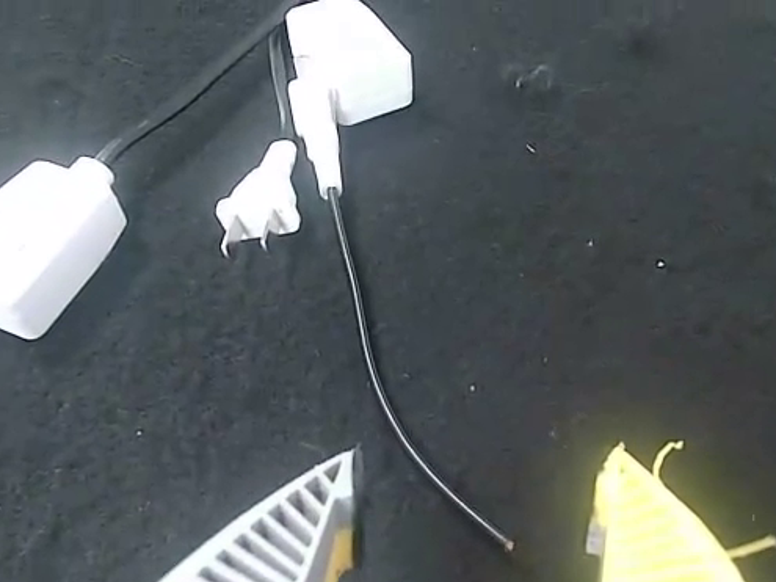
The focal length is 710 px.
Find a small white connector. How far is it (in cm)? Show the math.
Position in the image: (261, 204)
Endpoints: (221, 200), (296, 195)
Size in the image = √((296 - 221)² + (200 - 195)²) = 75 px
True size ≈ 2.3 cm
Distance = focal length × true size / size in the image = 710 × 2.3 / 75 = 21.8 cm
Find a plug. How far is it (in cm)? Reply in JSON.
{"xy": [38, 239], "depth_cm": 20.1}
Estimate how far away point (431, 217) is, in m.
0.239
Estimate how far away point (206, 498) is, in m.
0.186
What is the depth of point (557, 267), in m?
0.229
